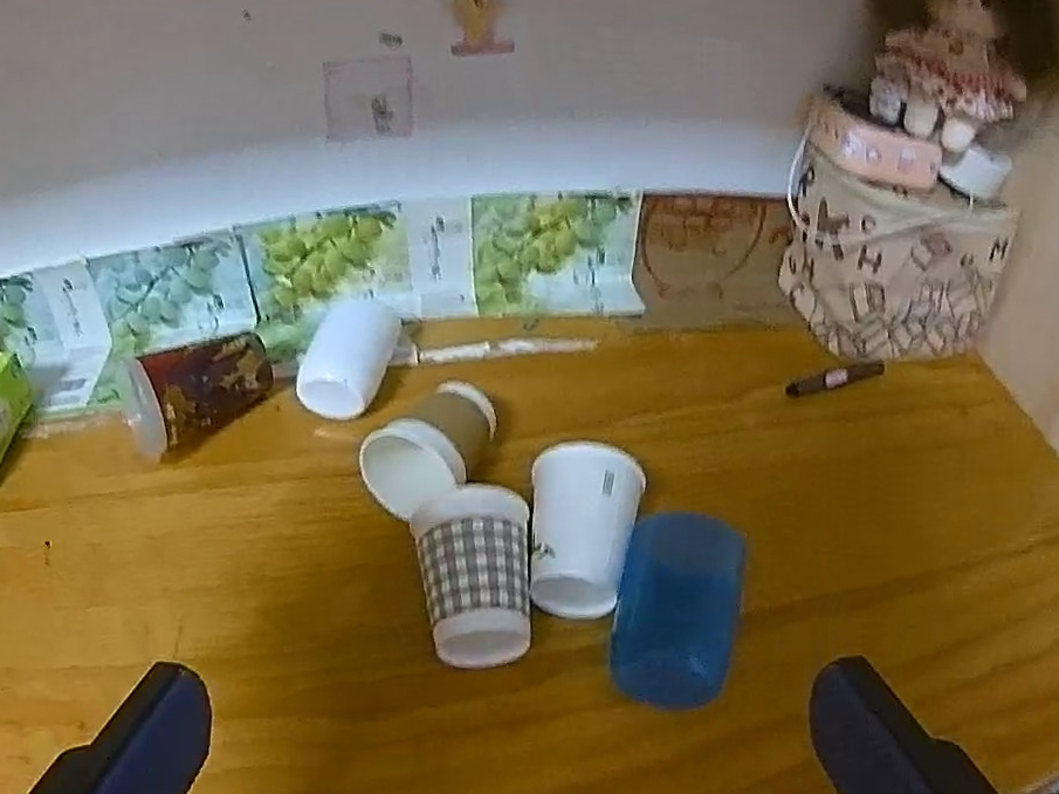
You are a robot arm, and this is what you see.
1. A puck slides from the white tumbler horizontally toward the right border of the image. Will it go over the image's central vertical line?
Yes.
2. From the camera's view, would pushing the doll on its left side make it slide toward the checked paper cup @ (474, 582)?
No.
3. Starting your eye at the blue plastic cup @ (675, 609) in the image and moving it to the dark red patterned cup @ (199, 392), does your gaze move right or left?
Left.
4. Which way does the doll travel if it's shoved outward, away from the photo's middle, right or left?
Right.
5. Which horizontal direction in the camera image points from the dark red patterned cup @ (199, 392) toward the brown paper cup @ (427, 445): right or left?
Right.
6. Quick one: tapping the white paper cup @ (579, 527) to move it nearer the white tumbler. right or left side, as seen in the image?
Right.
